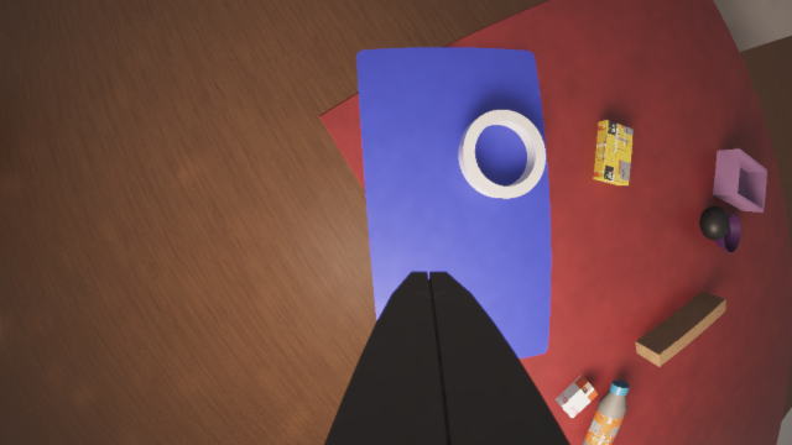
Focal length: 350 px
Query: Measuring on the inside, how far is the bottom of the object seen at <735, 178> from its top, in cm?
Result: 4.8
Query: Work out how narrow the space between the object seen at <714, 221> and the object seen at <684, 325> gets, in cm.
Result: 9.7
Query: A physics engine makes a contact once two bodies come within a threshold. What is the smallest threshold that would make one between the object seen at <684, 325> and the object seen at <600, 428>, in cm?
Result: 4.8
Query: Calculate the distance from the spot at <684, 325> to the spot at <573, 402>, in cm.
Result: 21.9
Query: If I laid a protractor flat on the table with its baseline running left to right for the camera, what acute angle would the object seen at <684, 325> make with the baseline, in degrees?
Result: 22
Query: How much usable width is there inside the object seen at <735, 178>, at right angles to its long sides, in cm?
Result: 7.0
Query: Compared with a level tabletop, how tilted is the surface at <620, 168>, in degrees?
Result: 0
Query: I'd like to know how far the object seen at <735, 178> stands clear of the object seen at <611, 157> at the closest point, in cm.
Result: 23.8
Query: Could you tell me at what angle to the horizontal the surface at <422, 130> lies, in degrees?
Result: 0
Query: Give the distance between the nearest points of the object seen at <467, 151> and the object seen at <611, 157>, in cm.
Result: 9.1
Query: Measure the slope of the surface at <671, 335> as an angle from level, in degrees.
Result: 89
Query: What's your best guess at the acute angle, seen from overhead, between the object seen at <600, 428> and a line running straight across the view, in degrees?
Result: 82
